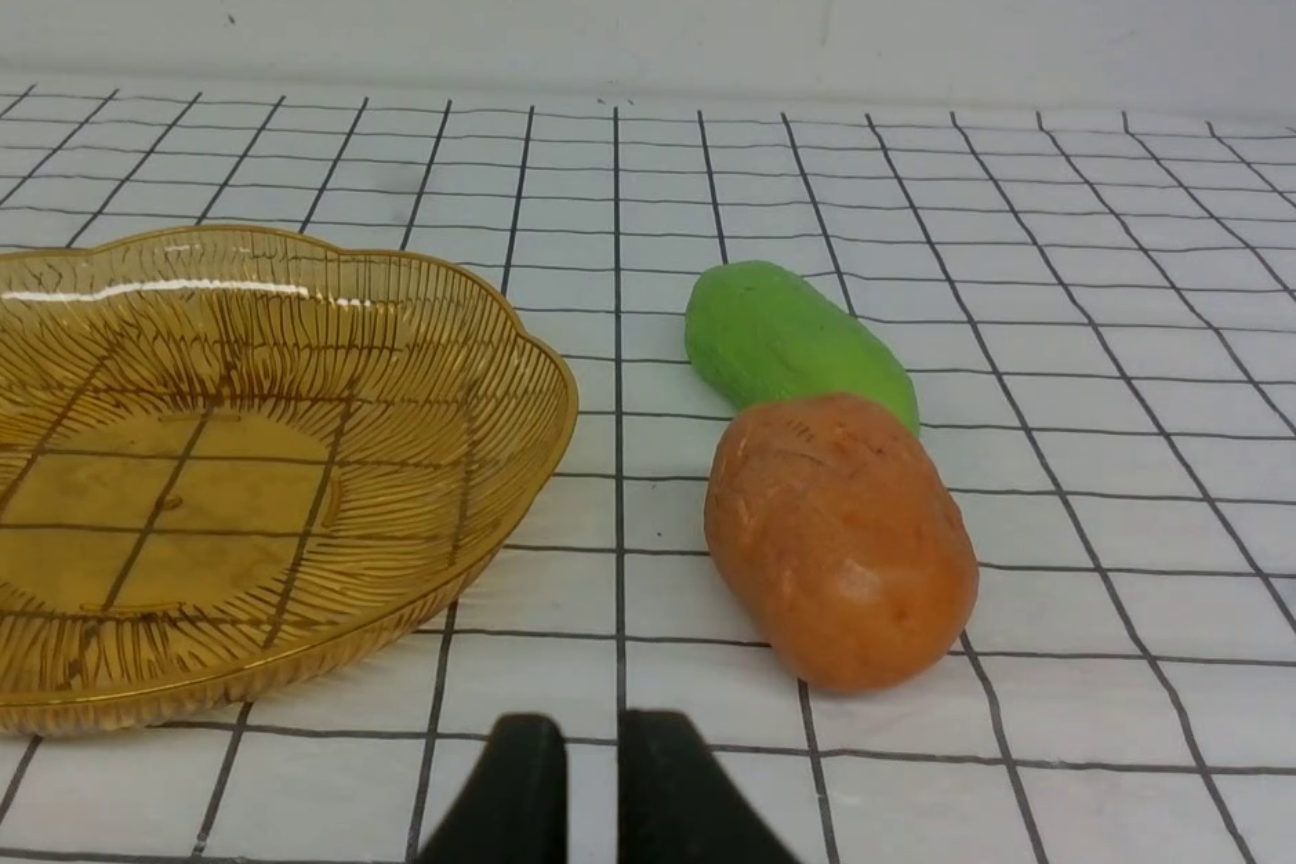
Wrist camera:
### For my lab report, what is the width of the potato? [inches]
2.4 inches.

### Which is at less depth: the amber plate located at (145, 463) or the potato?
The potato.

